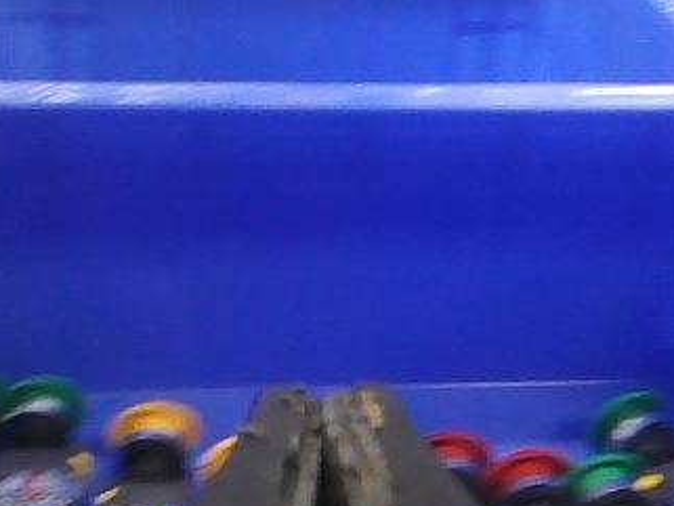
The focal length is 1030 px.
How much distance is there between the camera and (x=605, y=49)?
654 mm

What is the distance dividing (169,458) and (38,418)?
0.059 m

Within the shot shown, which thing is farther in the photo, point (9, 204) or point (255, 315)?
point (255, 315)

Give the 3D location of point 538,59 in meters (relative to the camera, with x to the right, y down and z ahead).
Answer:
(0.147, -0.141, 0.754)

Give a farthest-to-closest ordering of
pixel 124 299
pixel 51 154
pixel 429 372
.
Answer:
pixel 429 372 → pixel 124 299 → pixel 51 154

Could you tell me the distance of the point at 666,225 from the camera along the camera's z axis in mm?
494

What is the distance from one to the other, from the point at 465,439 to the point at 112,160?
0.192 metres

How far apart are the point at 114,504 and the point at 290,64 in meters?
0.406

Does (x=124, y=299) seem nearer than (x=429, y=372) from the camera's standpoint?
Yes

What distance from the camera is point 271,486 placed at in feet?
0.291

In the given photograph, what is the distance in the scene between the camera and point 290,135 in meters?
0.438

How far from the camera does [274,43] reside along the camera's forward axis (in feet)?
2.387

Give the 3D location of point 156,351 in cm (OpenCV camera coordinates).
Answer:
(-8.5, 4.7, 48.8)

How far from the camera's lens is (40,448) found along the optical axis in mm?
431

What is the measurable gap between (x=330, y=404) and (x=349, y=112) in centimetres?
33.3

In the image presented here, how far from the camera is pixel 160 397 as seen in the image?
499 mm

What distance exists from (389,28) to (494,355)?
304 millimetres

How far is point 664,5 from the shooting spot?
23.18 inches

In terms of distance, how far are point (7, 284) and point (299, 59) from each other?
339 mm

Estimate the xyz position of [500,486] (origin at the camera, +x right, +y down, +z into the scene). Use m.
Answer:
(0.069, 0.098, 0.443)

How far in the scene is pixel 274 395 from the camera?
107 millimetres

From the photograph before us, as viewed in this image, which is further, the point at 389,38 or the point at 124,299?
the point at 389,38

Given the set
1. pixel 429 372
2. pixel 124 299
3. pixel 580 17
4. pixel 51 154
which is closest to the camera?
pixel 51 154
